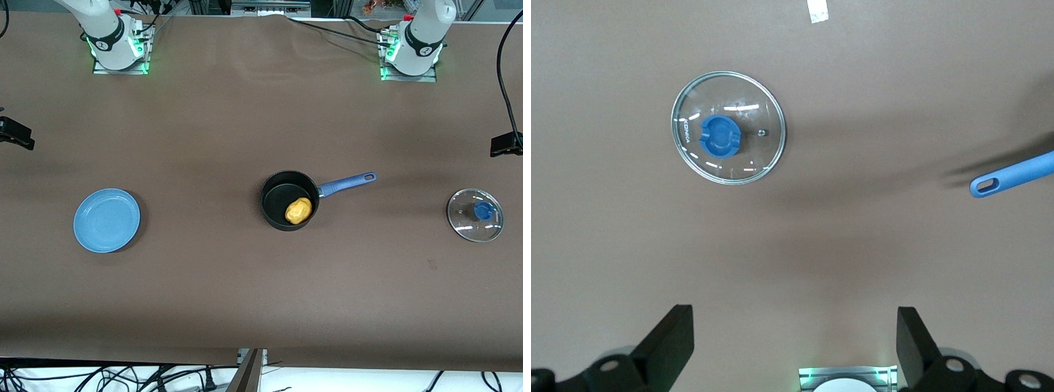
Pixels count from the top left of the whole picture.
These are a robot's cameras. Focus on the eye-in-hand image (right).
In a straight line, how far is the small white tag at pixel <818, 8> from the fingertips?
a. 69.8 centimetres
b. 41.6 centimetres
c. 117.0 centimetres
b.
